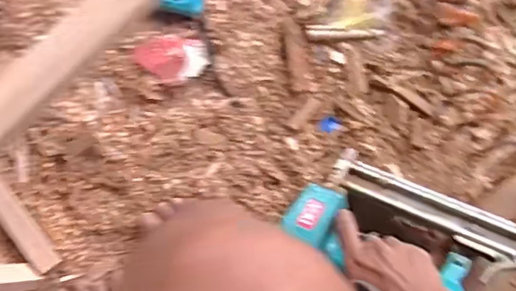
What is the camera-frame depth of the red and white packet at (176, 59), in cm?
63.1
